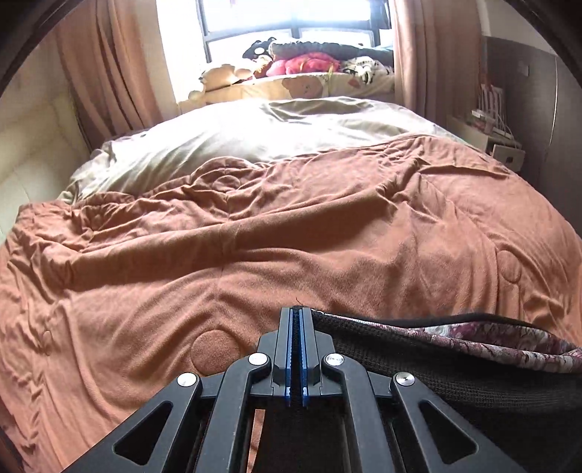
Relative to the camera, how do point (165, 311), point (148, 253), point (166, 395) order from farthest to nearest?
point (148, 253), point (165, 311), point (166, 395)

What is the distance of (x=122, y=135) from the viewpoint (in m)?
0.876

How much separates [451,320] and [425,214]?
195 millimetres

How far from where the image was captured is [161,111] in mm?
949

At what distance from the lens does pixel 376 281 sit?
22.1cm

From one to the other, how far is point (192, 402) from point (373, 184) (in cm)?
37.7

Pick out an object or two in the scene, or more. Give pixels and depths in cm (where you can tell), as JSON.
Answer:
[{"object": "pants", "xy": [421, 371]}, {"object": "pale sheet", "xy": [254, 133], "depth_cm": 60.2}, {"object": "brown blanket", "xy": [254, 256], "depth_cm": 27.9}]

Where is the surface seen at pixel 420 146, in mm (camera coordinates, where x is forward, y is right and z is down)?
(484, 329, -237)

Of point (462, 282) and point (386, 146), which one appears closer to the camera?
point (462, 282)

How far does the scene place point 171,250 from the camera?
0.293 m

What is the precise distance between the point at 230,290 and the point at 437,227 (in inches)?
11.50

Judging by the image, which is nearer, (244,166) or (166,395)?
(166,395)

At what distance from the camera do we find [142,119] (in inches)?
35.55

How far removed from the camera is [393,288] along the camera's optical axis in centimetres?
21.4

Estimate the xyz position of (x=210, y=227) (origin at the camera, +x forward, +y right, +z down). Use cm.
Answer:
(30.4, -11.2, -1.3)

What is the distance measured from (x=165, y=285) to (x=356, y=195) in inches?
11.38

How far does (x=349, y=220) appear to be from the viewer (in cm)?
29.1

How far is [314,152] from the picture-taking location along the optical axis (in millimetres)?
504
